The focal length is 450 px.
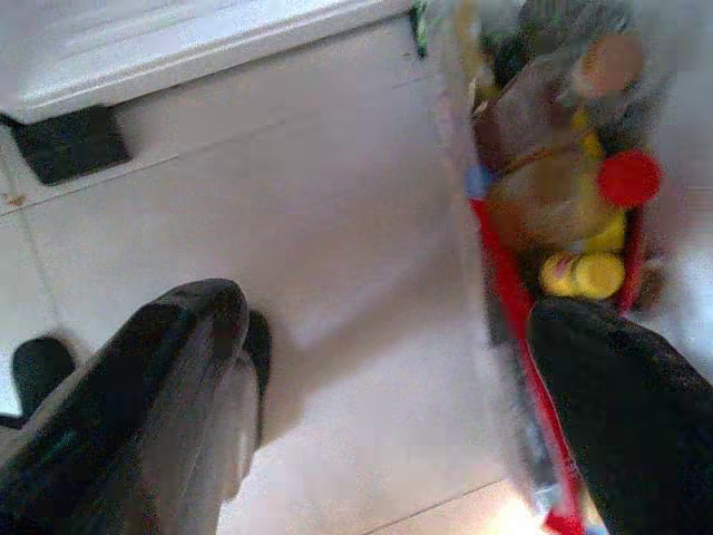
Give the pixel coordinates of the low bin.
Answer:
(556,224)

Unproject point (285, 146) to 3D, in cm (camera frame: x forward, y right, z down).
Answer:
(63.8, -10.0, -16.4)

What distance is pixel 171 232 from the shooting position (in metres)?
0.62

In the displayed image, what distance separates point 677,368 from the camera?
0.224ft

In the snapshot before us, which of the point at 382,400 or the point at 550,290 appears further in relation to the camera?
the point at 382,400

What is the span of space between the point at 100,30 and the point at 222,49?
0.14m

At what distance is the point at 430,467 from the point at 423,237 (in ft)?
1.11

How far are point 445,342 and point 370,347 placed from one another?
109 millimetres

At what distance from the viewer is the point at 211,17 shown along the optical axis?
545 mm

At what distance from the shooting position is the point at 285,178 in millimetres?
640

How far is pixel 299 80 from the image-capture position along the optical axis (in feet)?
2.10

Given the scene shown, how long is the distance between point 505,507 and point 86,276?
69.4cm

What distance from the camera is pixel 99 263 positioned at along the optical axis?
24.33 inches

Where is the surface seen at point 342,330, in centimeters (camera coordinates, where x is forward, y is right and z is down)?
(65.0, -2.0, 9.8)

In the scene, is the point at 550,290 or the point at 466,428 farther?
the point at 466,428

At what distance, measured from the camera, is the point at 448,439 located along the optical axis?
66.1cm

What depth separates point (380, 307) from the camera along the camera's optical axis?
65.2 cm
